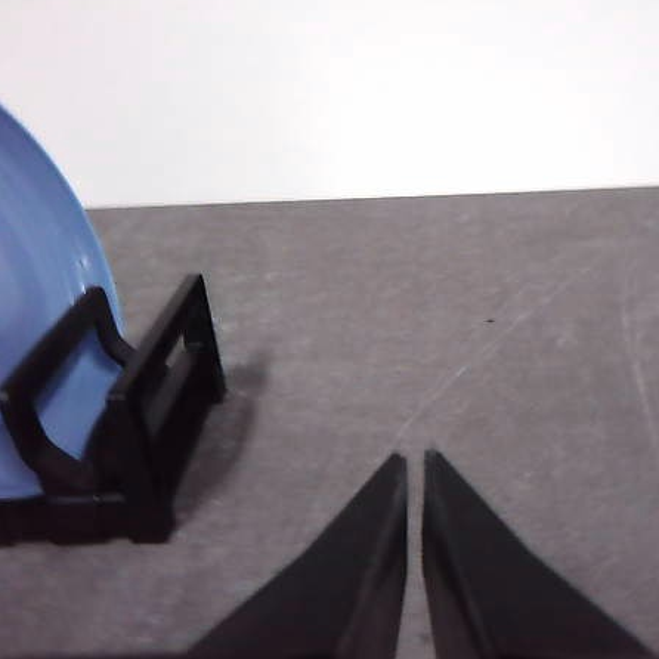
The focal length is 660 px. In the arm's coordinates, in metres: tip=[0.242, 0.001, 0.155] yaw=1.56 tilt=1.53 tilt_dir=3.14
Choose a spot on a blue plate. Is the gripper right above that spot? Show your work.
Blue plate: pixel (2, 334)
Going straight down, the gripper lands: below the picture
Error right in the picture ≈ -0.209 m
Error up in the picture ≈ 0.199 m
Picture right, in the arm's axes = (cos(yaw), sin(yaw)) = (cos(1.56), sin(1.56)) = (0.011, 1.000)
Picture up, in the arm's axes = (-sin(yaw), cos(yaw)) = (-1.000, 0.011)
Move = error right * picture right + error up * picture up = -0.209 * (0.011, 1.000) + 0.199 * (-1.000, 0.011) = (-0.201, -0.207) m
Goal = tip + move = (0.242, 0.001) + (-0.201, -0.207) = (0.041, -0.206) m
Distance to move = sqrt((-0.201)^2 + (-0.207)^2) = 0.289 m
Lined up (within 0.02 m)? 0.289 >= 0.02, so no
